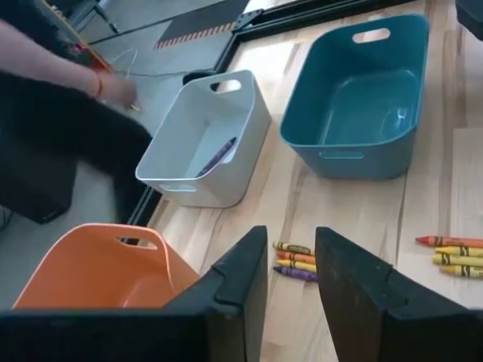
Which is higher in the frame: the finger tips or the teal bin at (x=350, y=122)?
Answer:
the teal bin at (x=350, y=122)
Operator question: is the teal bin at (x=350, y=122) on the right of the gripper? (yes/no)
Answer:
yes
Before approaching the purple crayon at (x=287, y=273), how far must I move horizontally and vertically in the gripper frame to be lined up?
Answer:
right: 1.6 centimeters and down: 15.4 centimeters
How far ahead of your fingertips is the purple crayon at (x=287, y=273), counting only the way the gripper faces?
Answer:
20.1 centimeters
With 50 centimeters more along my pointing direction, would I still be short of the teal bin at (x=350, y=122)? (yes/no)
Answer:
no
